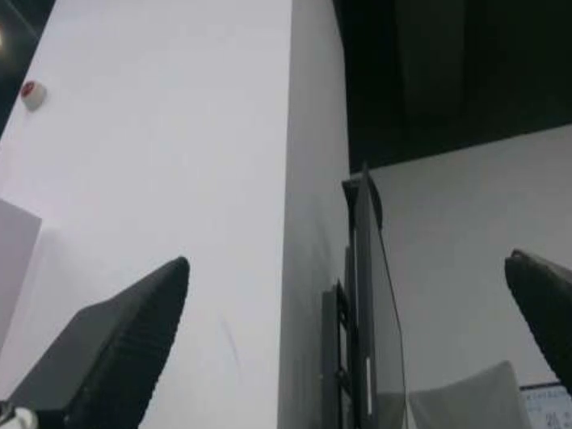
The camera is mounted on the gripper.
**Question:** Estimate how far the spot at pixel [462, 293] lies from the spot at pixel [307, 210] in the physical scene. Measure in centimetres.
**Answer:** About 178.1 centimetres apart.

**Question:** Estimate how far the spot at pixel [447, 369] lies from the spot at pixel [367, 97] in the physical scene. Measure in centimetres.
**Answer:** About 149.3 centimetres apart.

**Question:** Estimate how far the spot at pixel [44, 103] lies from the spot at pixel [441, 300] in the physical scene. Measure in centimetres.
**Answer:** About 233.1 centimetres apart.

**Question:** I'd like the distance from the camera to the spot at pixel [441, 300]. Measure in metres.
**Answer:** Somewhere near 2.565 metres.

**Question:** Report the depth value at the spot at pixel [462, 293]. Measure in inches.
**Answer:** Its depth is about 99.7 inches.

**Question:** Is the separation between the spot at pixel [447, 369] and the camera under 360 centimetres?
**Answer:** yes

